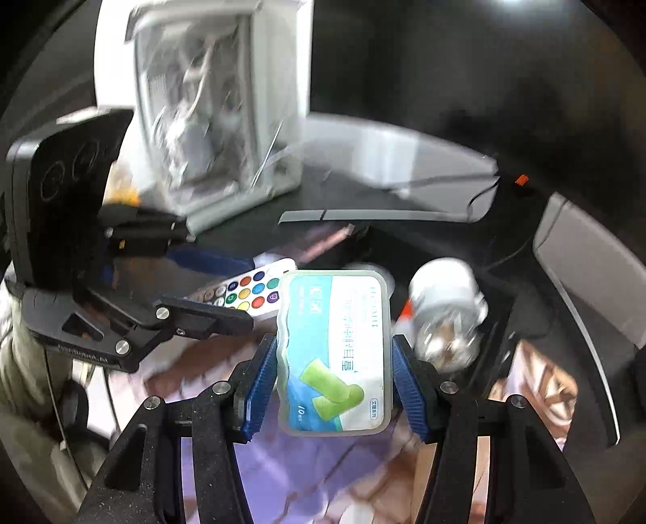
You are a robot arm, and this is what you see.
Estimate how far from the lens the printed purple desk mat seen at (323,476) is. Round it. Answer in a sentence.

The distance between the lens and the printed purple desk mat seen at (323,476) is 14 centimeters.

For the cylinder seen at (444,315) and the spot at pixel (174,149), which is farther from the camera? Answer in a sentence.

Checking the cylinder seen at (444,315) against the spot at pixel (174,149), the farther from the camera turns out to be the spot at pixel (174,149).

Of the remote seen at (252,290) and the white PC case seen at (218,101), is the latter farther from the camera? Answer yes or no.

Yes

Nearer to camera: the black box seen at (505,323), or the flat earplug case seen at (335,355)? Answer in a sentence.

Between the black box seen at (505,323) and the flat earplug case seen at (335,355), the one closer to the camera is the flat earplug case.

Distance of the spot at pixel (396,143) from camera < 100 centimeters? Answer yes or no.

Yes

